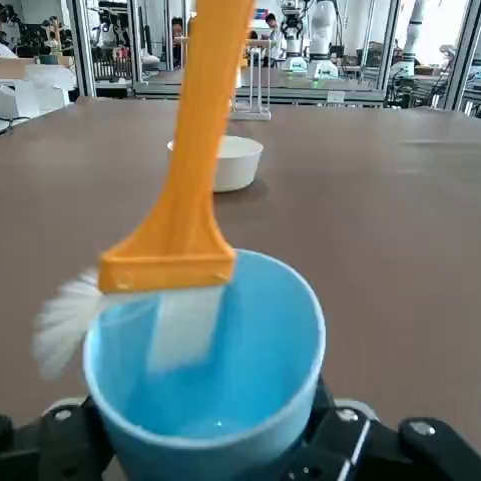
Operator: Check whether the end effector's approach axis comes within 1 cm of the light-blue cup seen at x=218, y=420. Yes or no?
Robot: no
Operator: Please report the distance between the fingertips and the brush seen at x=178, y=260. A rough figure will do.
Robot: 7 cm
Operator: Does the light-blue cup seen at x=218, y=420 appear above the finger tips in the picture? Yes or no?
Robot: no
